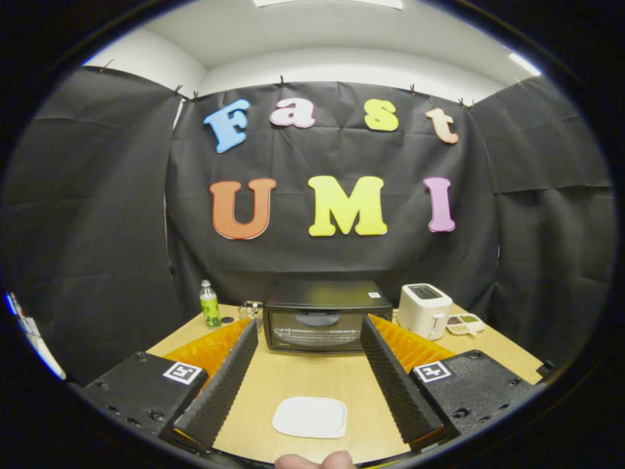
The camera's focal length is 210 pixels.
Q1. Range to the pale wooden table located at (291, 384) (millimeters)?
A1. 374 millimeters

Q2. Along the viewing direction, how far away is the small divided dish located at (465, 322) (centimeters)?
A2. 54.5 centimeters

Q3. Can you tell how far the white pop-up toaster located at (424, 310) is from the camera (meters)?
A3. 0.498 meters

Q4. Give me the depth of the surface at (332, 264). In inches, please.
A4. 34.5 inches

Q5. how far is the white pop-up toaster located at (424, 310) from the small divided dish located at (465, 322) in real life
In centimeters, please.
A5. 28.2 centimeters

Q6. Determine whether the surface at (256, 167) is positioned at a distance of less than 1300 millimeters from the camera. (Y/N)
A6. Y

